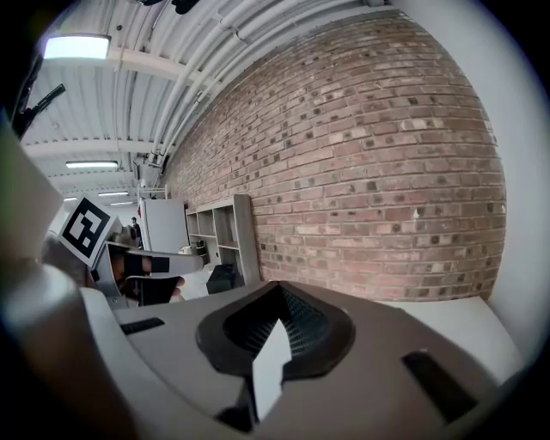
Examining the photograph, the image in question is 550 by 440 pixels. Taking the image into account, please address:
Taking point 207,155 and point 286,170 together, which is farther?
point 207,155

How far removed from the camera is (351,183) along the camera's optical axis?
489 mm

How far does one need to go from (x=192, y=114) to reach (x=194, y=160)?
0.608m

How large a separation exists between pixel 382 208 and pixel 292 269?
53.9 centimetres

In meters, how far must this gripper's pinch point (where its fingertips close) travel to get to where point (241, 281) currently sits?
0.797

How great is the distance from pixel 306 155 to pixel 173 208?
163.6 centimetres

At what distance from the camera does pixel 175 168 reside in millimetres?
1862

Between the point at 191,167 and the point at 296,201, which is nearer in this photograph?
the point at 296,201

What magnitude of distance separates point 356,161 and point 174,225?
73.26 inches

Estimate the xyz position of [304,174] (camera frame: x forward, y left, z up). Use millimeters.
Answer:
(602, -126, 216)

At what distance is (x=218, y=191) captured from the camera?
41.21 inches

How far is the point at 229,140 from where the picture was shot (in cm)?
89.9

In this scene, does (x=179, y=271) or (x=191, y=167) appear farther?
(x=191, y=167)

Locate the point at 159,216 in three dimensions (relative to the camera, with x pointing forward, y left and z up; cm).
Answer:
(121.0, 139.3, 2.1)

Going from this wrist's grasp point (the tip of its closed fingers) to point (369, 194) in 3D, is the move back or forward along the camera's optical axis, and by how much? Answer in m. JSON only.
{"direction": "forward", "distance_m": 0.348}

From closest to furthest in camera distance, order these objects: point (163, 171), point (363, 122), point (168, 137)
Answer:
1. point (363, 122)
2. point (168, 137)
3. point (163, 171)

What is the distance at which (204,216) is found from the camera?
3.463ft

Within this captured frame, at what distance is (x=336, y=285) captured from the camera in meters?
0.567

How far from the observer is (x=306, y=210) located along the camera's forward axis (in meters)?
0.621

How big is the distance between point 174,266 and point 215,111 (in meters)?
1.528

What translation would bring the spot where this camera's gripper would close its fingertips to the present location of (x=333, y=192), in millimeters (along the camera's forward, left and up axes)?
(431, -244, 170)

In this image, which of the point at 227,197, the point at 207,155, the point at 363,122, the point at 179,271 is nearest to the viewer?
the point at 179,271

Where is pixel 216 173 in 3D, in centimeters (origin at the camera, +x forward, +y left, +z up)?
(104.0, 53.7, 39.8)

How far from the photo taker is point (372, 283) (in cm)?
46.8

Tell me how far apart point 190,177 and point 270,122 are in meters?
1.315

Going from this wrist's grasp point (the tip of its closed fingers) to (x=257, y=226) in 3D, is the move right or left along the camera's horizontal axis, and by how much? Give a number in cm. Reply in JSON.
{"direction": "left", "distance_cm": 12.8}

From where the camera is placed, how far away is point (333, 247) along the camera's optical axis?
0.564 meters
